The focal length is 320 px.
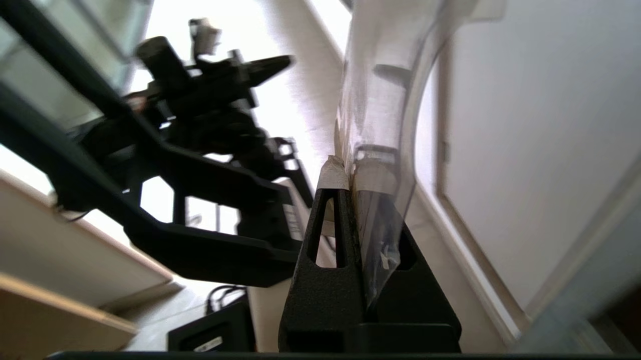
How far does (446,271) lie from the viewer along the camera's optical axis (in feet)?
4.439

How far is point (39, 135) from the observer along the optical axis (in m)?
0.142

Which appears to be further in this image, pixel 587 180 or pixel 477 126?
pixel 477 126

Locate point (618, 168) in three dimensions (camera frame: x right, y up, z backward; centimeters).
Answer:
(44.1, 2.2, -48.4)

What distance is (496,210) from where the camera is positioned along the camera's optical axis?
92.7 cm

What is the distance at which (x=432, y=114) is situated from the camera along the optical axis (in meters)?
1.067

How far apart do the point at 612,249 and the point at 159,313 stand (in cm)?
153.1

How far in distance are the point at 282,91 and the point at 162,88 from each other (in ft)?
6.675

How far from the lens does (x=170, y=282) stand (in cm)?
133.3

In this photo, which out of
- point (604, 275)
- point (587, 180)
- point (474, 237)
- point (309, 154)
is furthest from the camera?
point (309, 154)

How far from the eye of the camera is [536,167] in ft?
2.209

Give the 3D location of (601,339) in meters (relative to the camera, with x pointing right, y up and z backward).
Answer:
(0.266, -0.150, -0.311)

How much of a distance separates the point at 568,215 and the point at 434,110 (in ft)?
1.737

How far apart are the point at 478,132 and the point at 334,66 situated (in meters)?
1.811

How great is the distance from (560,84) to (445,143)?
57.2cm

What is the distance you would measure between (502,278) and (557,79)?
76.7 cm

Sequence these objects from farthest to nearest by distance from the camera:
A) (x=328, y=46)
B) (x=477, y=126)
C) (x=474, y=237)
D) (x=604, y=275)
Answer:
1. (x=328, y=46)
2. (x=474, y=237)
3. (x=477, y=126)
4. (x=604, y=275)

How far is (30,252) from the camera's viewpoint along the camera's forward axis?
1.002 metres

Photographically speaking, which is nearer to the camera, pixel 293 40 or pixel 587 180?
pixel 587 180

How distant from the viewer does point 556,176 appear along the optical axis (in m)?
0.621

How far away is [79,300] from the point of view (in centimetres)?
118.2

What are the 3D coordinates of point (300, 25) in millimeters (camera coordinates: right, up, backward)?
(-196, 1338, -2755)

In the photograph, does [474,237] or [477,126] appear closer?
[477,126]
